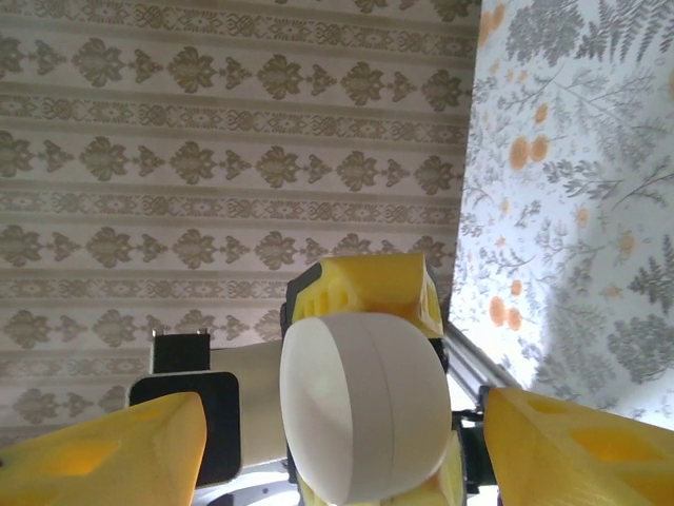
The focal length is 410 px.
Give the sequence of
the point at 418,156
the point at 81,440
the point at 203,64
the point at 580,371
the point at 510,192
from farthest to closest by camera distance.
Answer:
the point at 418,156
the point at 203,64
the point at 510,192
the point at 580,371
the point at 81,440

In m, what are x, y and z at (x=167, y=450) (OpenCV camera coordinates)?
(-0.031, 0.035, 0.073)

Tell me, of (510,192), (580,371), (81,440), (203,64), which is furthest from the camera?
(203,64)

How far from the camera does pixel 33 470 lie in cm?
6.1

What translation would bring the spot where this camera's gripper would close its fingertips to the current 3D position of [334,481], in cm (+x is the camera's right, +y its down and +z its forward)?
(-0.2, 1.7, 0.0)

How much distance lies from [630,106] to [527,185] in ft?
0.489

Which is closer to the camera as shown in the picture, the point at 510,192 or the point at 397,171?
the point at 510,192

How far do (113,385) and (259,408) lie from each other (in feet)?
2.251

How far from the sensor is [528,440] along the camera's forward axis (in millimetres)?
71

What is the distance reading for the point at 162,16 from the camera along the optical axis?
0.614m

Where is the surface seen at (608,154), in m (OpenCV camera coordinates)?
(0.239, -0.087, 0.363)

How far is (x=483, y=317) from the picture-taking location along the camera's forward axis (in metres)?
0.577

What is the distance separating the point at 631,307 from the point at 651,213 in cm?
7.8

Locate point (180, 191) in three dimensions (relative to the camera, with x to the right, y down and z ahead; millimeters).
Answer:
(-261, -100, 671)

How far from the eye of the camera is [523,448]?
73 mm

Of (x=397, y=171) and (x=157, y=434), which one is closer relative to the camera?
(x=157, y=434)

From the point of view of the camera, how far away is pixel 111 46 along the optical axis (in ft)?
2.009

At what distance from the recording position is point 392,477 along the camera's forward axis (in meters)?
0.091

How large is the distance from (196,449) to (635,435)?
8.3 cm

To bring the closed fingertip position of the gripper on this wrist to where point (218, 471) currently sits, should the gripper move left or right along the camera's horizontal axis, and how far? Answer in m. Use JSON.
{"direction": "left", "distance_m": 0.046}

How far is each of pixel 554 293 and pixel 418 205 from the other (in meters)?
0.338

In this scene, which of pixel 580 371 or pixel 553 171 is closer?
pixel 580 371

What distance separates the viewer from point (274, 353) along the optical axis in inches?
7.39

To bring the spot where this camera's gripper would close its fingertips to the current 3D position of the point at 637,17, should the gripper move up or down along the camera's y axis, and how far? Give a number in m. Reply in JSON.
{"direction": "up", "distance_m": 0.229}

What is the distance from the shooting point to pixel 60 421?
72.2 centimetres

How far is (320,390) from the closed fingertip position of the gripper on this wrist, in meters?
0.008
